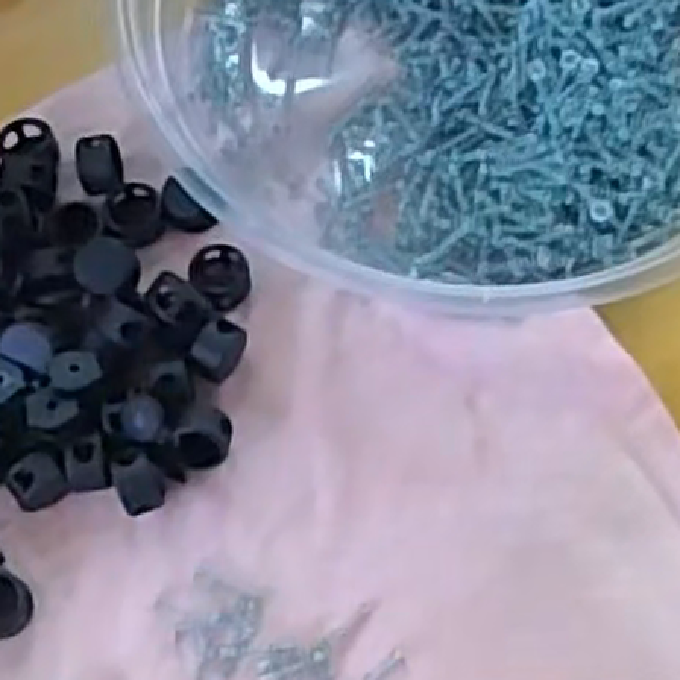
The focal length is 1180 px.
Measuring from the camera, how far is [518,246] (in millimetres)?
331

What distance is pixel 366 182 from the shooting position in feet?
1.142

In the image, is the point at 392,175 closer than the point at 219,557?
No

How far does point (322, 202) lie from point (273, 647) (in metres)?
0.129

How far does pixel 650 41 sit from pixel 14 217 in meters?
0.191

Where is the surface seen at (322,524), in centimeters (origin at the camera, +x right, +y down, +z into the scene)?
(-0.5, 5.0, 31.7)

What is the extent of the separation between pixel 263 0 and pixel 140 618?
0.193 meters

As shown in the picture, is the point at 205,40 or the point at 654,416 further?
the point at 205,40

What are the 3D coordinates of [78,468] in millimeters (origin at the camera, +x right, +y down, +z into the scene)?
(-69, 34, 309)

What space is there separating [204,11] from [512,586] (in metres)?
0.199

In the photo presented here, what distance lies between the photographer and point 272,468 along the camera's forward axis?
0.323m

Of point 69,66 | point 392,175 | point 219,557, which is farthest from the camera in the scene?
point 69,66

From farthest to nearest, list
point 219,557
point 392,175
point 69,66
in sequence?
point 69,66, point 392,175, point 219,557

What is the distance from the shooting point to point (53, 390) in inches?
12.14

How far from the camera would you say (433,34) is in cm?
36.0

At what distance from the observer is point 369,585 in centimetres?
31.1

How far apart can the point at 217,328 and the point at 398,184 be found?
0.069 meters

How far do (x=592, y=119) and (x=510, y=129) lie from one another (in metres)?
0.023

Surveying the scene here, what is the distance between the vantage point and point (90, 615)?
1.013 feet

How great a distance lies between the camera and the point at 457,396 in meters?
0.329

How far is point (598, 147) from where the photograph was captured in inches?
13.23

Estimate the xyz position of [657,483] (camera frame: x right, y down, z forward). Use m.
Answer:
(0.086, 0.039, 0.317)

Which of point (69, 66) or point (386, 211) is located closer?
point (386, 211)
